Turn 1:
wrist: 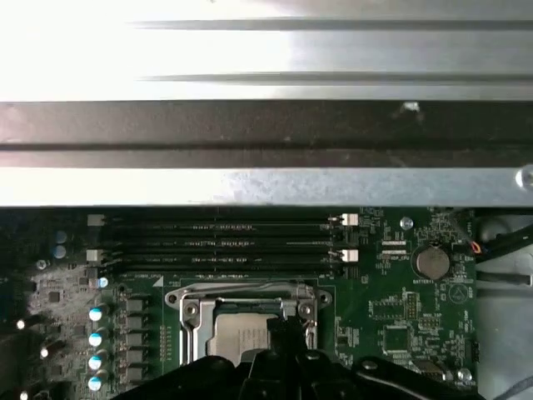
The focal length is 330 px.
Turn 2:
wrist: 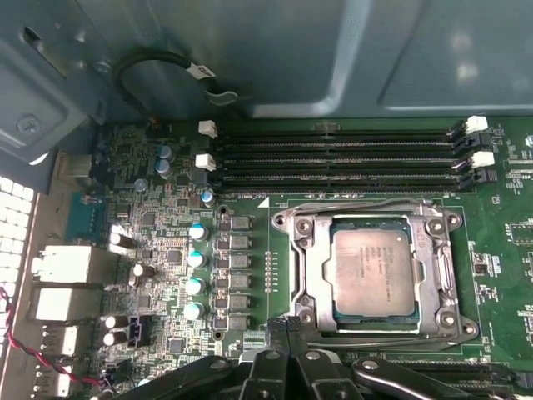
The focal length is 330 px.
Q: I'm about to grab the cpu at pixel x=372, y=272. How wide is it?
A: 4.4 centimetres.
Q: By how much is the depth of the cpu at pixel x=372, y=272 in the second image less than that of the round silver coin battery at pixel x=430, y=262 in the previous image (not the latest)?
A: 3.4 centimetres.
